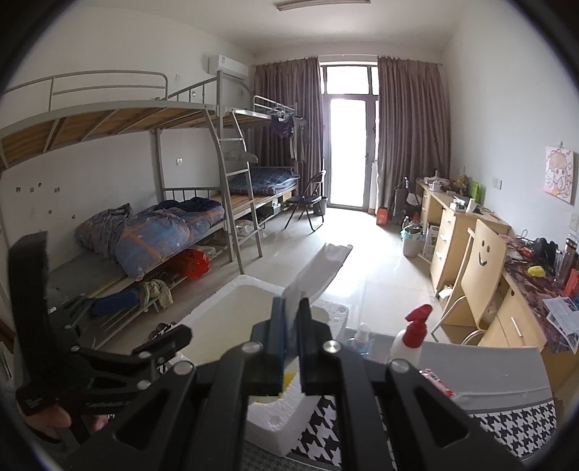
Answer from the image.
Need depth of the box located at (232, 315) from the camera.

29.9 cm

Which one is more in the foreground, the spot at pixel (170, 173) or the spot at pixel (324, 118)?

the spot at pixel (170, 173)

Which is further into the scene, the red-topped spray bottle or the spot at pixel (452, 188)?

the spot at pixel (452, 188)

